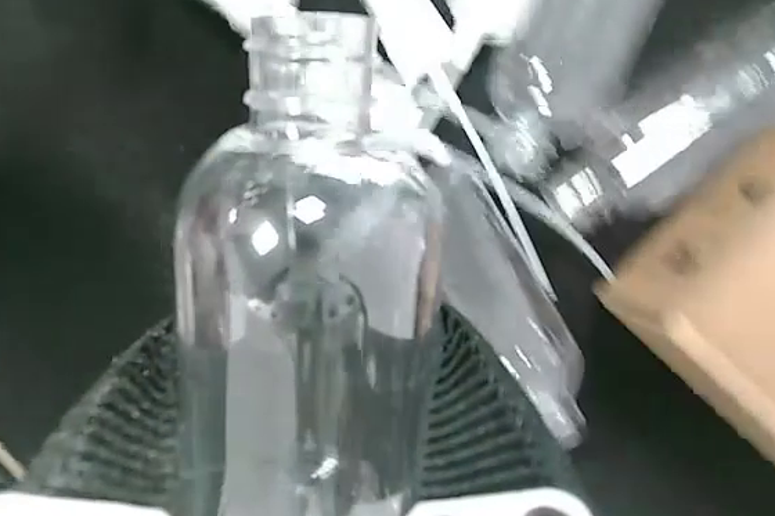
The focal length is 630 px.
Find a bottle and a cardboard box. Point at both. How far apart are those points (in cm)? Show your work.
Bottle: pixel (694, 111), depth ≈ 23.7 cm
Cardboard box: pixel (696, 288), depth ≈ 21.9 cm
Difference across the image ≈ 6.6 cm
Depth difference = 23.7 − 21.9 = 1.8 cm
Total distance = √(difference across the image² + depth difference²) = √(6.6² + 1.8²) = 6.8 cm
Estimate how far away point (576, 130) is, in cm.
24.6
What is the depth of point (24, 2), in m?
0.240
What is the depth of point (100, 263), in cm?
25.0
